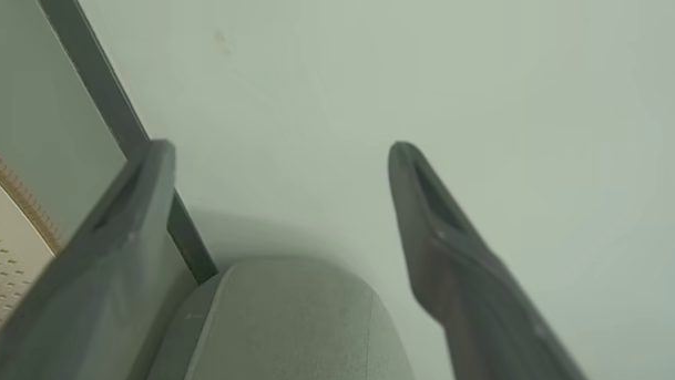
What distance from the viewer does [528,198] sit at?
70.3cm

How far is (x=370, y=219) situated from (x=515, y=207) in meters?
0.19

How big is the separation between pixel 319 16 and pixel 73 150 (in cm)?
36.0

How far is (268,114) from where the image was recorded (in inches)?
26.27

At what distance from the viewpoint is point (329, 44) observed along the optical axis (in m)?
0.60

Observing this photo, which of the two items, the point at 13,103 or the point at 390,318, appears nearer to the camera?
the point at 13,103

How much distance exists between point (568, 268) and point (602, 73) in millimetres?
285

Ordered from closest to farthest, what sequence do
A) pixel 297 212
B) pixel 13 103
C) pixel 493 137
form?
pixel 13 103, pixel 493 137, pixel 297 212

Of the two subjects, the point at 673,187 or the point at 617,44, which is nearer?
the point at 617,44

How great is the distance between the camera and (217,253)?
82.7 centimetres

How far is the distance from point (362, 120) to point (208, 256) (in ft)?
1.14

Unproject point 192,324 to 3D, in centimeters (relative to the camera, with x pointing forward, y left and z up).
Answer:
(75.4, 20.5, -19.1)

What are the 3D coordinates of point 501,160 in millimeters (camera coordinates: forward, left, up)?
(674, -199, 37)

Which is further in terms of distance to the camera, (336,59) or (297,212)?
(297,212)

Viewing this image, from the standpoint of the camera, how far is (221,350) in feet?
2.29

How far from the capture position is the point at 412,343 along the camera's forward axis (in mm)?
887

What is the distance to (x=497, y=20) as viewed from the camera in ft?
1.87

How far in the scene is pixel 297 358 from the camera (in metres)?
0.68

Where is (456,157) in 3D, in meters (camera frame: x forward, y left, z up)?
(0.678, -0.146, 0.040)

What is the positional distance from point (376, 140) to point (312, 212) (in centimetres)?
15.0

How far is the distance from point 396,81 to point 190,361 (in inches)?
17.37

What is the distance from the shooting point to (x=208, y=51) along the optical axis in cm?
62.2

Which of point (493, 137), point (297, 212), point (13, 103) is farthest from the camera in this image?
point (297, 212)
